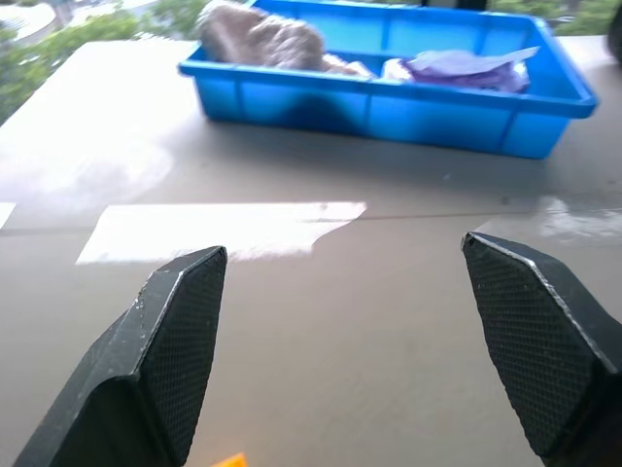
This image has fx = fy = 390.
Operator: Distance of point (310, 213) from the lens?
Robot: 299 millimeters
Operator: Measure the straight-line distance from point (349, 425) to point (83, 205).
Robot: 268 millimeters
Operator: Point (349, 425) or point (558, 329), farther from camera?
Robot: point (349, 425)
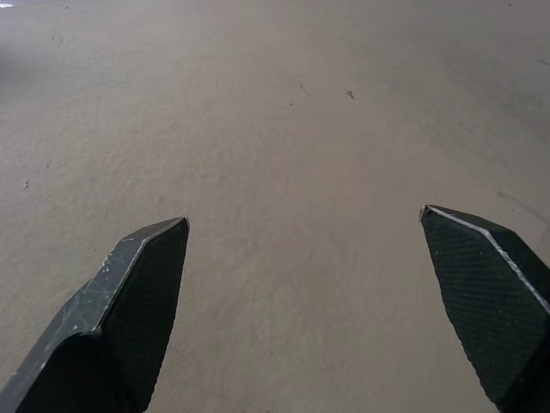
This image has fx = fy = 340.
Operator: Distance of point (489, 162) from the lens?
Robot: 212 millimeters
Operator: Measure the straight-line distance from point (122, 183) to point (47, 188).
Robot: 32 millimeters
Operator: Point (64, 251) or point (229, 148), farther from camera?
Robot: point (229, 148)
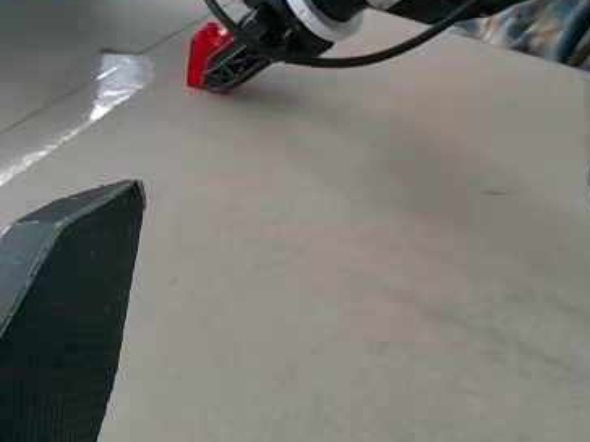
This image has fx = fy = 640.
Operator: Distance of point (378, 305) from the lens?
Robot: 279 millimeters
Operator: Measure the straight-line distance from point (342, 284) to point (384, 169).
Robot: 111 millimeters
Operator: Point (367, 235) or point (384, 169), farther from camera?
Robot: point (384, 169)
